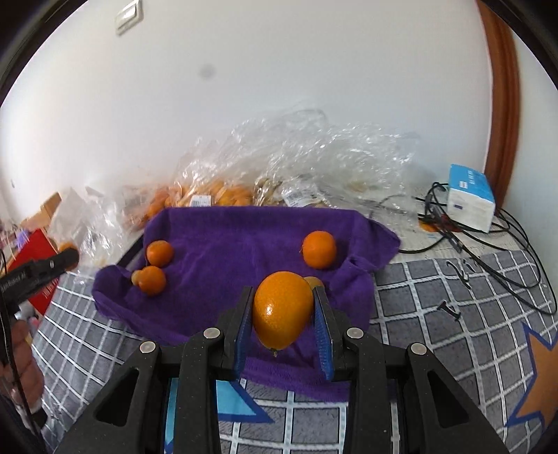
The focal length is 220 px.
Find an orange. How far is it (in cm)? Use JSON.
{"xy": [283, 300], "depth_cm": 9.9}
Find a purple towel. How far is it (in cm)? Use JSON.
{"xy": [225, 249], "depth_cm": 28.7}
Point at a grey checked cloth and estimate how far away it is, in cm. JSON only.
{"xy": [404, 305], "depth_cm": 18.6}
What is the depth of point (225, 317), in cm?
8.9
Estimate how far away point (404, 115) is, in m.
0.31
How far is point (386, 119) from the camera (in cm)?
32.3
